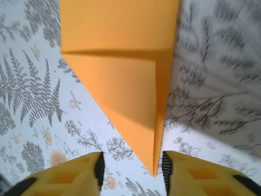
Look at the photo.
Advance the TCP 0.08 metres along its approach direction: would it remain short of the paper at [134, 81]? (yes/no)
no

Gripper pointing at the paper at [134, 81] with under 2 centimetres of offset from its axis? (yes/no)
no

